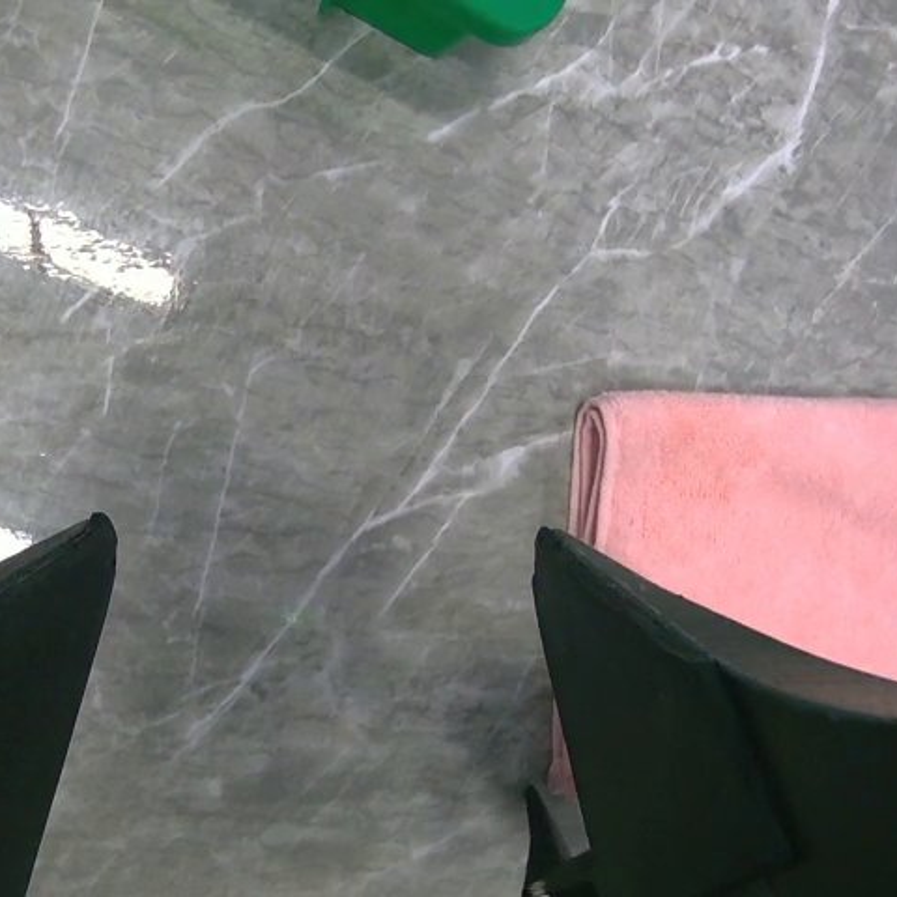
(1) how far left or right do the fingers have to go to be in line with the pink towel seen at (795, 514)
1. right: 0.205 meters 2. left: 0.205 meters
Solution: 1. right: 0.205 meters
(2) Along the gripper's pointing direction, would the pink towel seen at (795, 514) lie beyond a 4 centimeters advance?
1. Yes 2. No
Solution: 1. Yes
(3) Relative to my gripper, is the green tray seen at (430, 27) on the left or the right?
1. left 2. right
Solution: 2. right
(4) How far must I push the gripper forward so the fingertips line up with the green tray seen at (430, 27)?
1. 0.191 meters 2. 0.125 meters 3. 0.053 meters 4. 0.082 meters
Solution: 1. 0.191 meters
